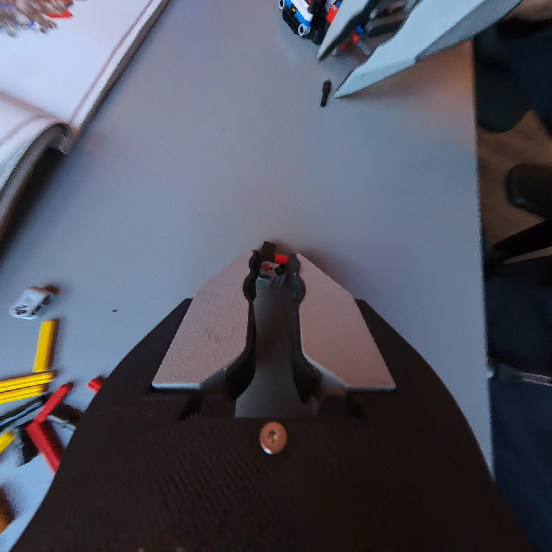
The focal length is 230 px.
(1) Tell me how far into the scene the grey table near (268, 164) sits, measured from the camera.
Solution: Around 17.6 cm.
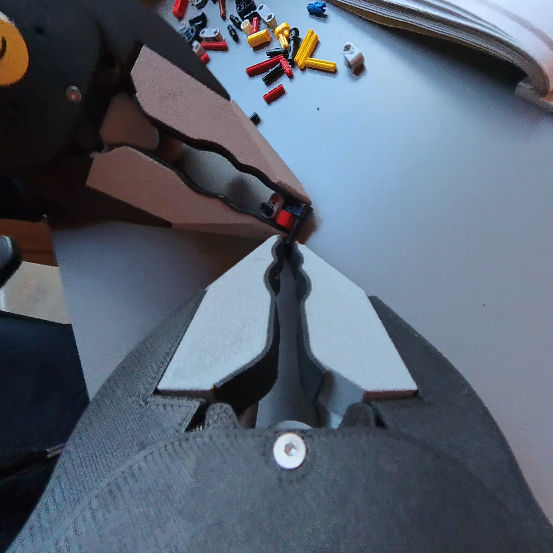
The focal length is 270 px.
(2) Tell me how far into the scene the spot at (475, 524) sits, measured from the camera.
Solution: Around 4.1 cm.
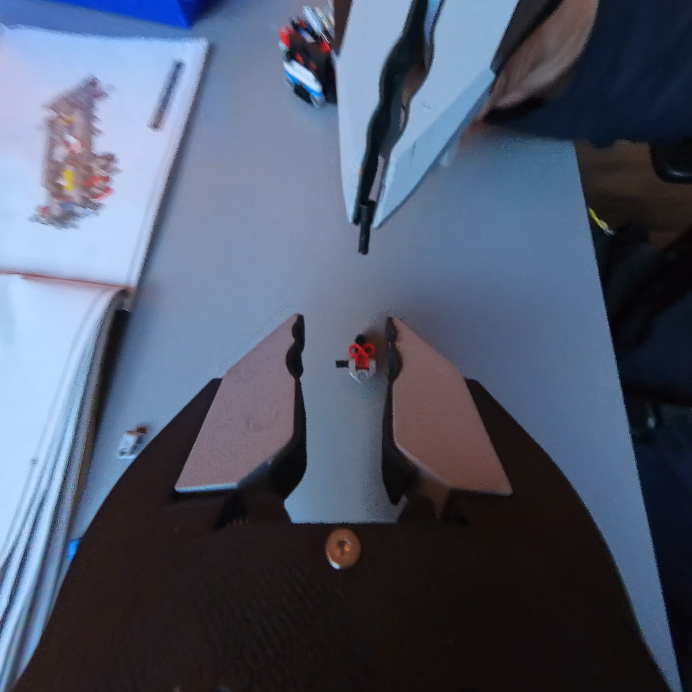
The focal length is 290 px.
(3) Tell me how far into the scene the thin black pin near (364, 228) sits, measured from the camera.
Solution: Around 13.0 cm.
